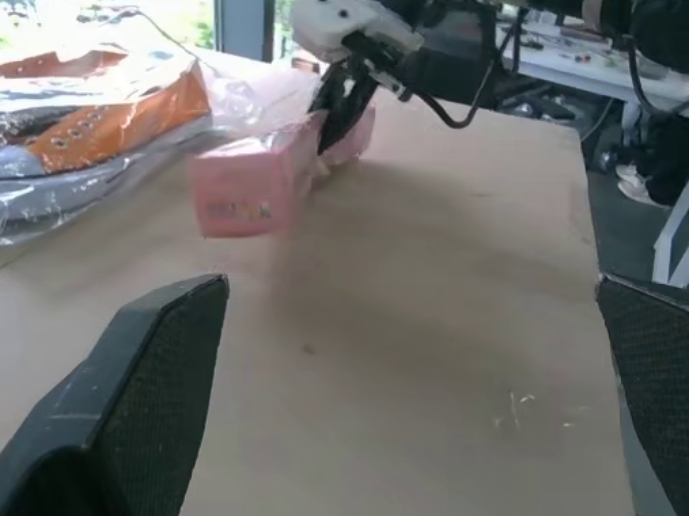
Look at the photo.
what is distance of the spot at pixel [175, 321] to the camera

7.8cm

the camera and the spot at pixel [579, 162] less than 100cm apart?

Yep

Depth check: which is nearer the camera, the spot at pixel [185, 360] or the spot at pixel [254, 285]?

The spot at pixel [185, 360]

Judging from the image, how far is the spot at pixel [116, 109] from the spot at pixel [175, 321]?

34.6cm

I need to know: is the spot at pixel [163, 364] nearer the camera than the spot at pixel [174, 261] is?

Yep

